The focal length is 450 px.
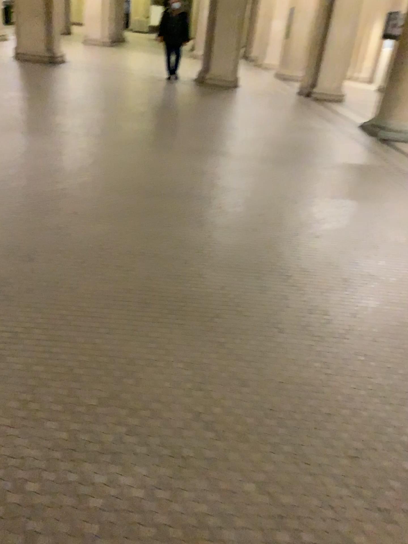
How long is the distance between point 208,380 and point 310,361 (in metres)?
0.50

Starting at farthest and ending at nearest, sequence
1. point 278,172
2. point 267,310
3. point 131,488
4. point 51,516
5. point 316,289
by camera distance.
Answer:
point 278,172
point 316,289
point 267,310
point 131,488
point 51,516

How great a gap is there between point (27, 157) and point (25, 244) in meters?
1.72

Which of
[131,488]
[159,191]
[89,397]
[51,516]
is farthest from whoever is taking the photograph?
[159,191]

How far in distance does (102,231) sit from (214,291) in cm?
93

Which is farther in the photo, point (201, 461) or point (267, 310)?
point (267, 310)

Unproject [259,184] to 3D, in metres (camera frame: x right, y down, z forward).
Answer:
(0.52, -0.75, 4.15)

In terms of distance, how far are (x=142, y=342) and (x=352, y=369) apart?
947mm

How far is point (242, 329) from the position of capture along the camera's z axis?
85.7 inches

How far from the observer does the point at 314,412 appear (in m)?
1.76

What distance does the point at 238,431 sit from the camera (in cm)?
162

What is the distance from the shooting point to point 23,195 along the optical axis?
3.27 metres

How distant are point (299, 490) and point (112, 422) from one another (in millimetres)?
664

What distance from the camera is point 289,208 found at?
3.73 meters

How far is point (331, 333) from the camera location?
224 centimetres

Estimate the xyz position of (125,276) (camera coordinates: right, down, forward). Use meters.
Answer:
(-0.43, 0.06, 2.47)

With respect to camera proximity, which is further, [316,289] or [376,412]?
[316,289]

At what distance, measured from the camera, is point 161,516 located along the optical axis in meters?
1.30

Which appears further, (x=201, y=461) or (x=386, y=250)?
(x=386, y=250)

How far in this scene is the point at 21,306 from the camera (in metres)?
2.12

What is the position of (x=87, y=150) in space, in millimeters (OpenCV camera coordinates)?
(-1136, -1128, 4418)

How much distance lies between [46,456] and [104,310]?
830mm

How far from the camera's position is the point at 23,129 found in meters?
4.86
